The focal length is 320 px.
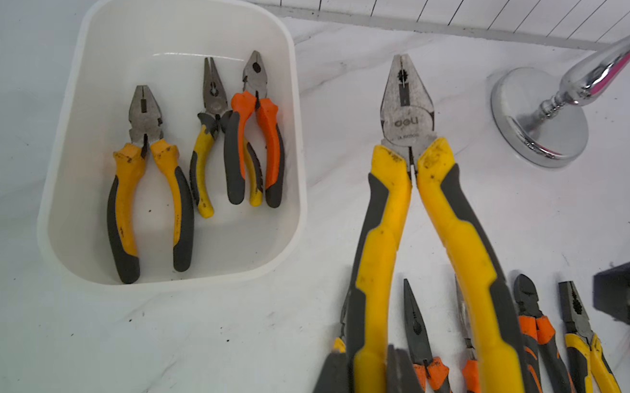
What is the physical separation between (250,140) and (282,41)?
96 millimetres

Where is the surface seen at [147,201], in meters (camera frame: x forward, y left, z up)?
(0.300, 0.139, -0.003)

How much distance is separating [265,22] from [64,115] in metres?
0.18

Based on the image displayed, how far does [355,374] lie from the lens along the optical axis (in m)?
0.08

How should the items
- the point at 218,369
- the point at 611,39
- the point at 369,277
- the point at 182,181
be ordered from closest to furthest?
1. the point at 369,277
2. the point at 218,369
3. the point at 182,181
4. the point at 611,39

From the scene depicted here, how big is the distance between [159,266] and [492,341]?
0.27 meters

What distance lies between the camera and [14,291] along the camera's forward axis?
26.7 centimetres

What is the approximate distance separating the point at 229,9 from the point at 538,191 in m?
0.41

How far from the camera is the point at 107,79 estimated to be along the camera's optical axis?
0.31 meters

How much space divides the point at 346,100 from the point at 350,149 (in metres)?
0.06

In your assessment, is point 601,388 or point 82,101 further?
point 601,388

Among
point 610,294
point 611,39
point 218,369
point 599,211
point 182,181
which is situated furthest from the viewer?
point 611,39

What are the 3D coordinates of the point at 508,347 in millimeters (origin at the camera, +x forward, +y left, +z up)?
(73, -47, -34)

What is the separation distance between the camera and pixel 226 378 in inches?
10.50

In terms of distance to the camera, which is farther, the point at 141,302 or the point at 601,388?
the point at 601,388

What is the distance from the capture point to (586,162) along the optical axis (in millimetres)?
414

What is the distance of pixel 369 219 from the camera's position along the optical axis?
0.330 feet

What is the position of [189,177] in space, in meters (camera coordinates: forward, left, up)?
(0.314, 0.111, 0.017)

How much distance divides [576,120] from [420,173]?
0.47 m

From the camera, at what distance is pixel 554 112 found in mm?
392

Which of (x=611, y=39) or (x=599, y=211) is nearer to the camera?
(x=599, y=211)

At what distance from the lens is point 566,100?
366mm

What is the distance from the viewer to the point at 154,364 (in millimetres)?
264
